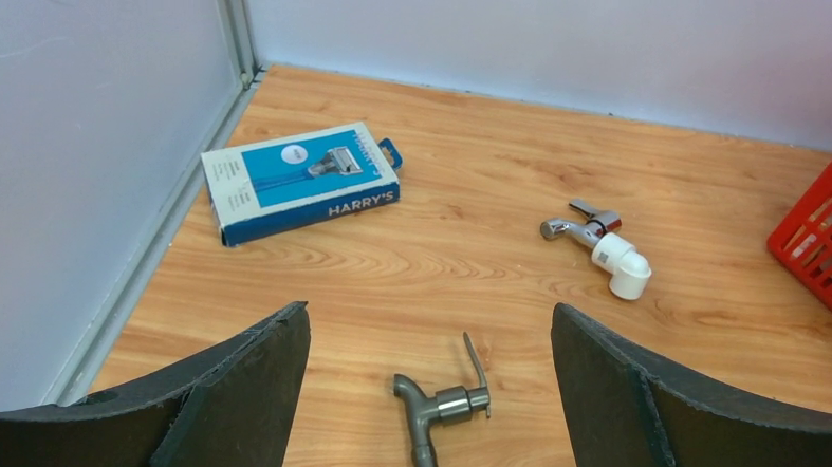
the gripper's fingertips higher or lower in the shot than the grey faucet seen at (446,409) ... Higher
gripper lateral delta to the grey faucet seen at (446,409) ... Right 1.1 centimeters
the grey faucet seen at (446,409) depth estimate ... 36.4 centimeters
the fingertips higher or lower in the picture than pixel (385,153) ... Lower
